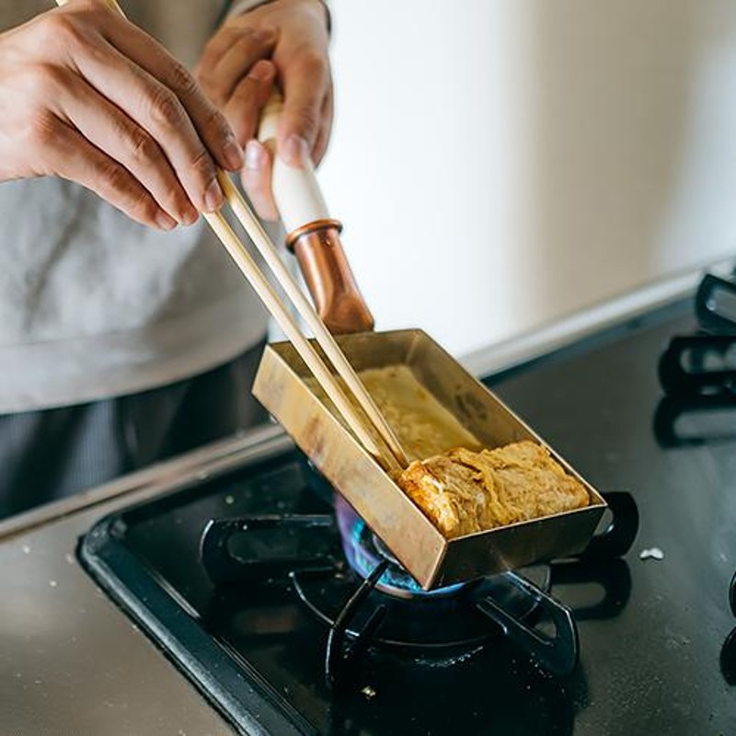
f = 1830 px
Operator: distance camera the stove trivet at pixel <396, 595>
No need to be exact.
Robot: 1.05 m
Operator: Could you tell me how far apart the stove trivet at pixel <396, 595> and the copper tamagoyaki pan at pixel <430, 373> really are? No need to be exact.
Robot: 0.13 m
